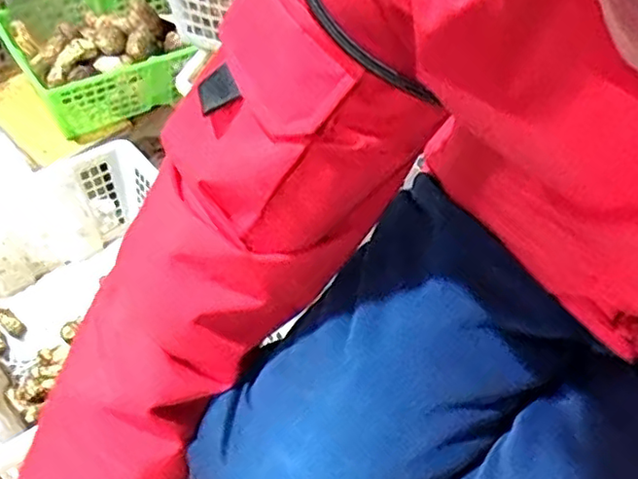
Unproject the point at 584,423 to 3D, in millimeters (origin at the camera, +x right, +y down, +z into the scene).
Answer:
(148, 103, 340)

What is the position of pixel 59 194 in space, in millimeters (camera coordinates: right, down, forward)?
(-368, -62, 877)

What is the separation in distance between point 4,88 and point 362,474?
0.940 meters

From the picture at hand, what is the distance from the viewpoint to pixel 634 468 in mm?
301

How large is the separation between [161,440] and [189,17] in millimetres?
581

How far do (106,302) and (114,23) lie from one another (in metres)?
0.757

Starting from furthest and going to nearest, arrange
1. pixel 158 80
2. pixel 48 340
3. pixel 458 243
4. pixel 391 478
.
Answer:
pixel 158 80 → pixel 48 340 → pixel 458 243 → pixel 391 478

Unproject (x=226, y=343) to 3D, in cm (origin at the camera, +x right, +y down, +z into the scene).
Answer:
(-5.2, 5.8, 33.8)

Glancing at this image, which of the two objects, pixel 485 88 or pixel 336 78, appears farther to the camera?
pixel 336 78

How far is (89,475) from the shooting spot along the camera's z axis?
1.108 ft

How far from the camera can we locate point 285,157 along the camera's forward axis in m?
0.283

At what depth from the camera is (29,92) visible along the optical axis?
1.013m

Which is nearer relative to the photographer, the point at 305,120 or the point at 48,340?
the point at 305,120

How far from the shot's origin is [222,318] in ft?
1.085

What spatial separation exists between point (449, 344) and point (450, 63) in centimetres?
17.1

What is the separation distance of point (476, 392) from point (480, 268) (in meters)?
0.091

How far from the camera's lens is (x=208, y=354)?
1.104 ft

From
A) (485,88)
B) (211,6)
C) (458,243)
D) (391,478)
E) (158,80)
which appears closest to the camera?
(485,88)

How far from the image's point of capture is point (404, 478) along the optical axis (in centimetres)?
31.3

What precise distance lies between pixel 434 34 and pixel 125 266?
214 mm

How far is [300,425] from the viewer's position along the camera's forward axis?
30.9cm

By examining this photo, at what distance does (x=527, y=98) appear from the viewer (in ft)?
0.746

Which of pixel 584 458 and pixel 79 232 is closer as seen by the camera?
pixel 584 458
